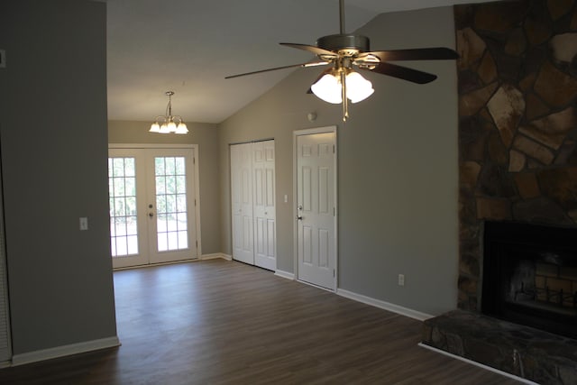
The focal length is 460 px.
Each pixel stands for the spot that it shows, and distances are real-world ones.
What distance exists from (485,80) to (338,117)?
191cm

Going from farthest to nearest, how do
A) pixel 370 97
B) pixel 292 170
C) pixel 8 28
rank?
pixel 292 170
pixel 370 97
pixel 8 28

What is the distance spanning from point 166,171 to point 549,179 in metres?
5.84

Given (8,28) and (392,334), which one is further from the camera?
(392,334)

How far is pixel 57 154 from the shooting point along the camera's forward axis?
12.8ft

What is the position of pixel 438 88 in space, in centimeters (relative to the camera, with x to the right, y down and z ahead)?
(146, -101, 446)

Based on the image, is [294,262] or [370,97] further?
[294,262]

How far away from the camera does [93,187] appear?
4031mm

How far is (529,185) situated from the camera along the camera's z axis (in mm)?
3822

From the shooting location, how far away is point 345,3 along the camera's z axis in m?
4.52

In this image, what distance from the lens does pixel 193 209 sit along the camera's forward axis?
8.05 m

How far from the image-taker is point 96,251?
4.06 m

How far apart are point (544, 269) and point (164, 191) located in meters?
5.80

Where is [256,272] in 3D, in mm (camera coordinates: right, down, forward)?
(-489, 1225, 6992)

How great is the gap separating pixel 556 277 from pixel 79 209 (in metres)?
4.09

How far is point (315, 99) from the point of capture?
5.96 m

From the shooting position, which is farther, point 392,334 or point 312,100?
point 312,100

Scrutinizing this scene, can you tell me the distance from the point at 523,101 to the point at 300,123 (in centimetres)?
301

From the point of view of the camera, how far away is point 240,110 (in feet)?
24.7

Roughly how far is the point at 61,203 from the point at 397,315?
3463 millimetres

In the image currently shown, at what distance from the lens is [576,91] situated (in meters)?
3.50

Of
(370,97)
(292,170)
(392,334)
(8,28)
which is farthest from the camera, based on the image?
(292,170)

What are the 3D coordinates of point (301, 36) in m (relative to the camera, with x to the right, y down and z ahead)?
(0.15, -1.74, 5.12)
